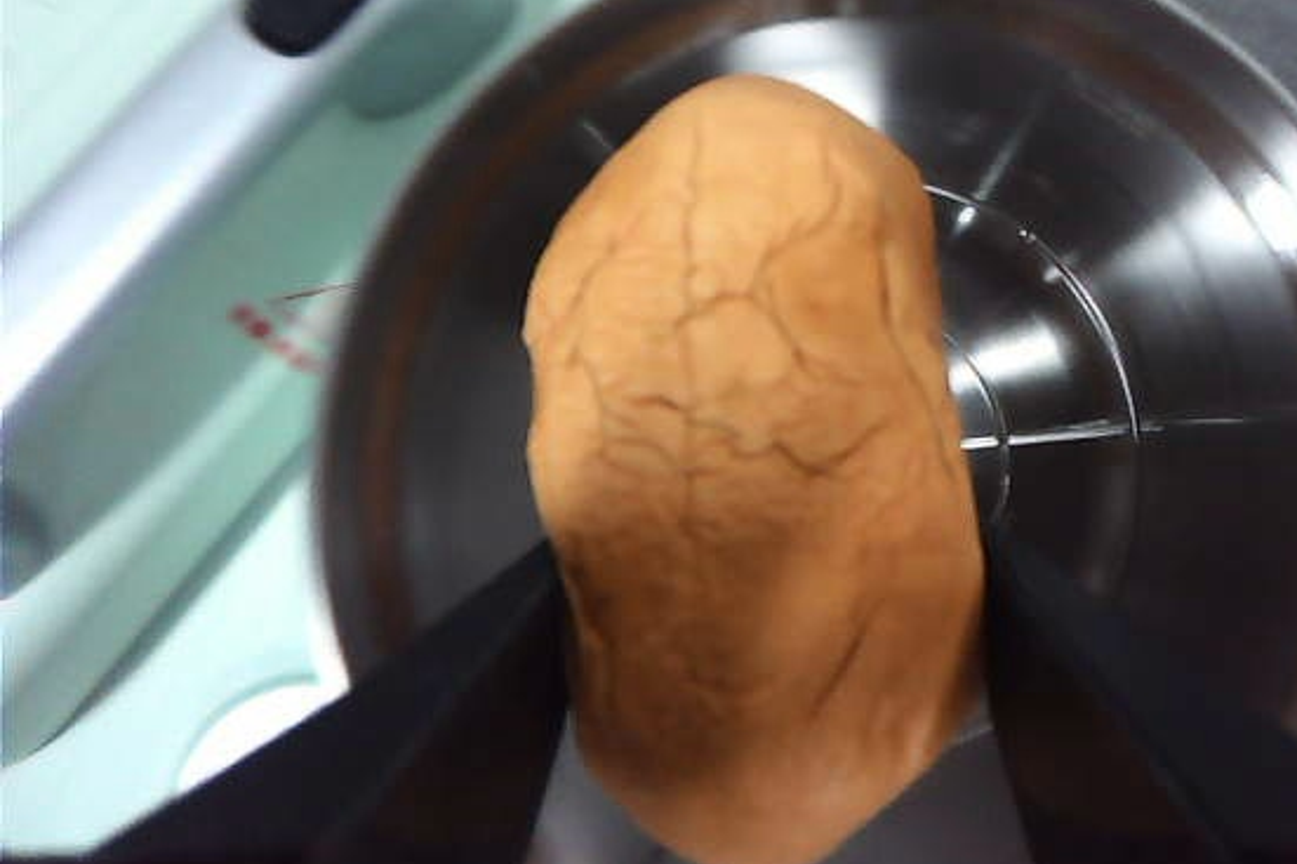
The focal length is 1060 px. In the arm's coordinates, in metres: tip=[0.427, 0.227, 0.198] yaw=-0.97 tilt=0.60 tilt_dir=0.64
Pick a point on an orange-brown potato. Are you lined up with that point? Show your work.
Orange-brown potato: at (756, 455)
Going straight down, the gripper lands at: (780, 567)
Gap right in the picture ≈ -0.003 m
Gap up in the picture ≈ 0.010 m
Picture right, in the arm's axes = (cos(yaw), sin(yaw)) = (cos(-0.97), sin(-0.97)) = (0.565, -0.825)
Picture up, in the arm's axes = (-sin(yaw), cos(yaw)) = (0.825, 0.565)
Move = gap right × picture right + gap up × picture up = -0.003 × (0.565, -0.825) + 0.010 × (0.825, 0.565) = (0.007, 0.008) m
New position = tip + move = (0.427, 0.227) + (0.007, 0.008) = (0.434, 0.235) m
Distance to move = √(0.007² + 0.008²) = 0.011 m
Lined up (within 0.02 m)? 0.011 < 0.02, so yes
